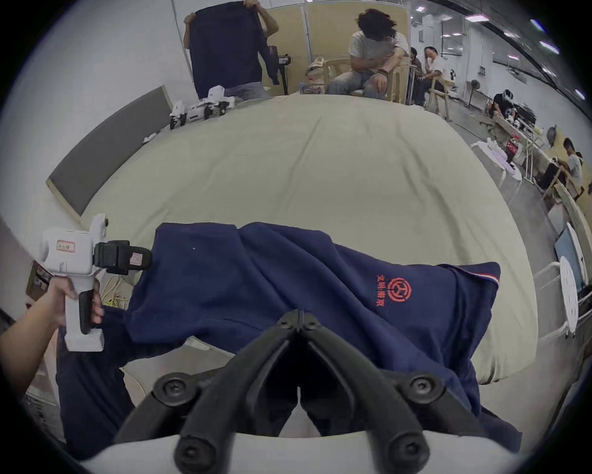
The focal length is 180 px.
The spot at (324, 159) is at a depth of 15 in.
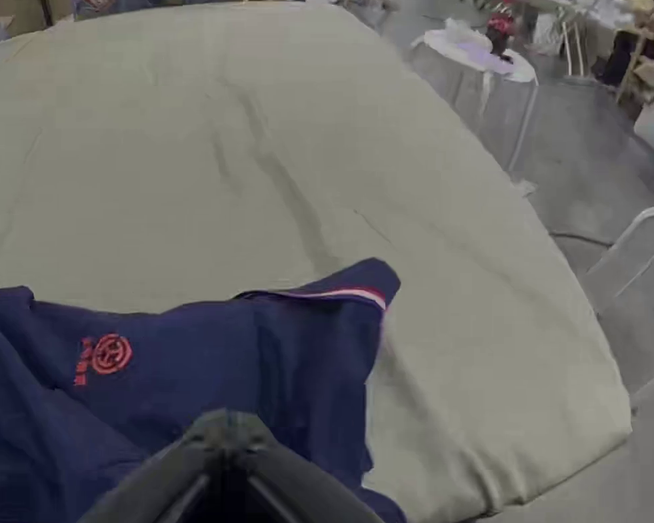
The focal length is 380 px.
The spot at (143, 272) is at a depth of 11 in.
